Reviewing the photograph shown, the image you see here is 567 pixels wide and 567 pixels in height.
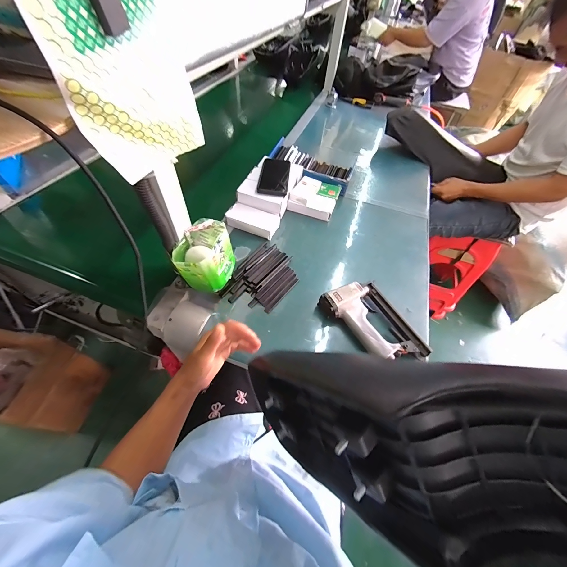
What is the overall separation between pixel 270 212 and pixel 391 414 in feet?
1.850

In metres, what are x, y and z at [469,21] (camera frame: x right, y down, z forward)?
(1.214, -1.715, 1.612)

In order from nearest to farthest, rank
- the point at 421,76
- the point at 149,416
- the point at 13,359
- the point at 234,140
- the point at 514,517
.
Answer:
1. the point at 514,517
2. the point at 149,416
3. the point at 13,359
4. the point at 421,76
5. the point at 234,140

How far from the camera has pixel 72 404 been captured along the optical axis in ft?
2.979

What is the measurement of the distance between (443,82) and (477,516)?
2.634 meters

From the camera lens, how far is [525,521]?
7.60 inches

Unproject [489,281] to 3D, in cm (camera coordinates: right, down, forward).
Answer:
(125.7, -1.2, 150.3)

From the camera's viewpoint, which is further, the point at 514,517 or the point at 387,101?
the point at 387,101

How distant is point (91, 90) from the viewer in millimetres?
227

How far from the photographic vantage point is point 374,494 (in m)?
0.226

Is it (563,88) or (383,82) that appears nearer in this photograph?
(563,88)

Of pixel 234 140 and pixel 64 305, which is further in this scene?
pixel 234 140

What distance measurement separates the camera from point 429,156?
3.068ft

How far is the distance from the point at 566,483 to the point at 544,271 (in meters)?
1.599

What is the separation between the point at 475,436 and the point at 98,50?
46.3 cm

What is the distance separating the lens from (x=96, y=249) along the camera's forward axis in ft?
2.866

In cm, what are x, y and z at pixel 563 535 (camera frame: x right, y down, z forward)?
(20.6, 18.5, 18.1)

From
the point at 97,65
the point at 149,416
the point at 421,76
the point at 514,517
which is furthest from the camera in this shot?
the point at 421,76

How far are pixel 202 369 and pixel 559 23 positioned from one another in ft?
3.904

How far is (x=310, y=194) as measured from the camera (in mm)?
700

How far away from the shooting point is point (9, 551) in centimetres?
14.7

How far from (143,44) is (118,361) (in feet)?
4.028

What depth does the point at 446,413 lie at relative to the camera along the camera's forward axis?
19.6cm
